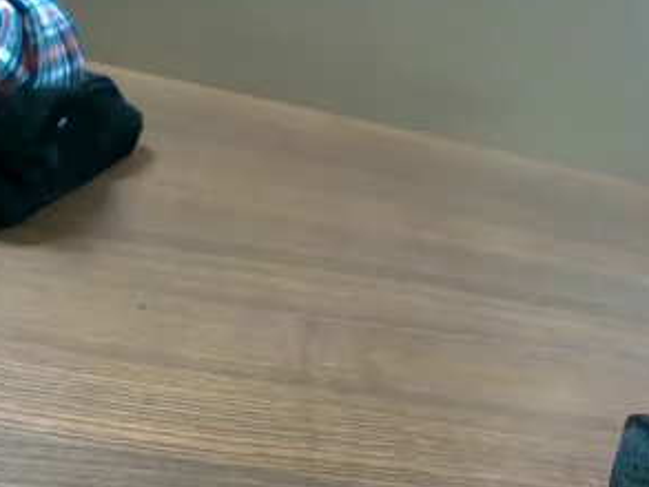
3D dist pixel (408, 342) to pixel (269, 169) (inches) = 7
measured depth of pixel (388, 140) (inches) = 24
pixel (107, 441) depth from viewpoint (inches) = 12
